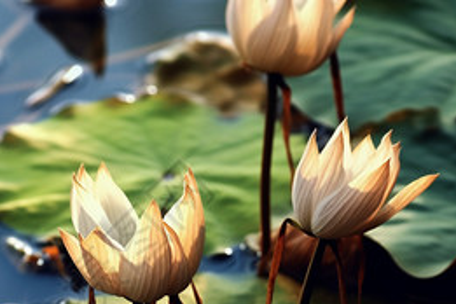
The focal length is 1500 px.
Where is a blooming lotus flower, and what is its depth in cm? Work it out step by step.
Position in the image: (350, 186)
Edge pixels: (292, 200), (437, 175)
Size in the image = √((437 - 292)² + (200 - 175)²) = 147 px
Real size ≈ 10.0 cm
Depth = focal length × real size / size in the image = 1500 × 10.0 / 147 = 102.0 cm
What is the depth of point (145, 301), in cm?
103.5
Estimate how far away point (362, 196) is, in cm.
101.0
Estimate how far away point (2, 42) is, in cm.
177.5
